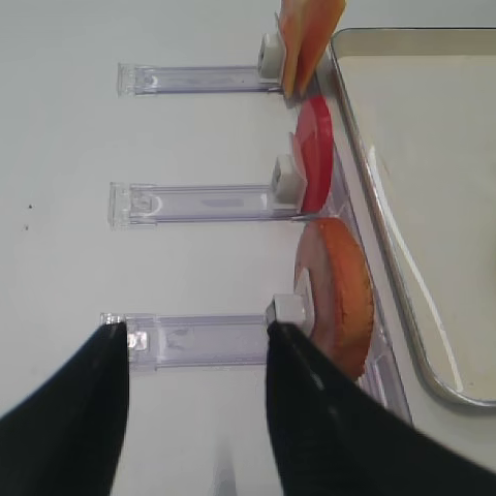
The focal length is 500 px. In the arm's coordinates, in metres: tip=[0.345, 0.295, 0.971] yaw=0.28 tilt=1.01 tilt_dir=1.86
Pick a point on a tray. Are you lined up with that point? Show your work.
Tray: pixel (434, 97)
Where the gripper would land if lowered straight down: (204, 489)
Offset right in the picture ≈ 0.218 m
Offset up in the picture ≈ 0.321 m
Picture right, in the arm's axes = (cos(yaw), sin(yaw)) = (cos(0.28), sin(0.28)) = (0.961, 0.276)
Picture up, in the arm's axes = (-sin(yaw), cos(yaw)) = (-0.276, 0.961)
Move = offset right * picture right + offset up * picture up = 0.218 * (0.961, 0.276) + 0.321 * (-0.276, 0.961) = (0.121, 0.369) m
Goal = tip + move = (0.345, 0.295) + (0.121, 0.369) = (0.466, 0.664) m
Distance to move = sqrt(0.121^2 + 0.369^2) = 0.388 m
Lined up (within 0.02 m)? 0.388 >= 0.02, so no
